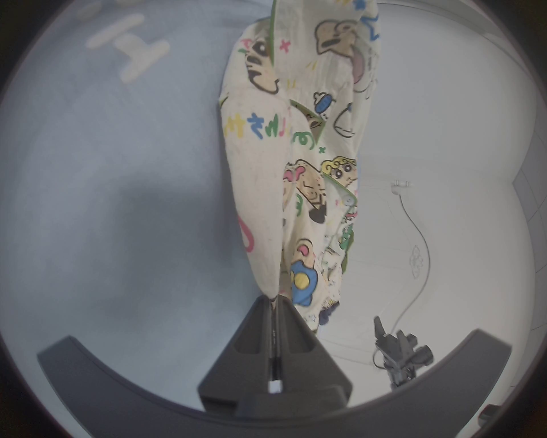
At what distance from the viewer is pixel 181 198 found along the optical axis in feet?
0.196

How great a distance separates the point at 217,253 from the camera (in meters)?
0.083

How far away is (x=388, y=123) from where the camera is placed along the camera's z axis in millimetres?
1065

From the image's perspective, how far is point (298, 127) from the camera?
121mm

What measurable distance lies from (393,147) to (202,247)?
6.405 ft

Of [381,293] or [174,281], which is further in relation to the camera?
[381,293]

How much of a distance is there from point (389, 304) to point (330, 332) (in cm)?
38.5

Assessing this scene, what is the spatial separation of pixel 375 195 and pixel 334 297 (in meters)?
1.034

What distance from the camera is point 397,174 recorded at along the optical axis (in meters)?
1.097

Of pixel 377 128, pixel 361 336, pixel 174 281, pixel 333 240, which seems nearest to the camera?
pixel 174 281

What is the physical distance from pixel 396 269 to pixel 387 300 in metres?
0.203

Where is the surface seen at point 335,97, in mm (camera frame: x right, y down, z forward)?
(53, -103, 98)

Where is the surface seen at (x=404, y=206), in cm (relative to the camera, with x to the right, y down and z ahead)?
(103.2, -9.9, 92.0)

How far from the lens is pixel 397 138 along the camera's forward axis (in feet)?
3.732

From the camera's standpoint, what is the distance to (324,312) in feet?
1.433

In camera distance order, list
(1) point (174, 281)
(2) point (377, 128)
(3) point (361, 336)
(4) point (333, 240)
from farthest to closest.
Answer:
(2) point (377, 128), (3) point (361, 336), (4) point (333, 240), (1) point (174, 281)

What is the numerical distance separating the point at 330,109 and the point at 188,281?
16.3cm

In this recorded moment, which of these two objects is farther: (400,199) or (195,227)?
(400,199)

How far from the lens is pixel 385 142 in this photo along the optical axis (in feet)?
4.070

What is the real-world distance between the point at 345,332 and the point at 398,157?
171.9 centimetres

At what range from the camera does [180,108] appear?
0.160ft

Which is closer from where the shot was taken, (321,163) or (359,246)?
(321,163)

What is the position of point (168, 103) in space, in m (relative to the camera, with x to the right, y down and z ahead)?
(-0.044, -0.048, 0.043)
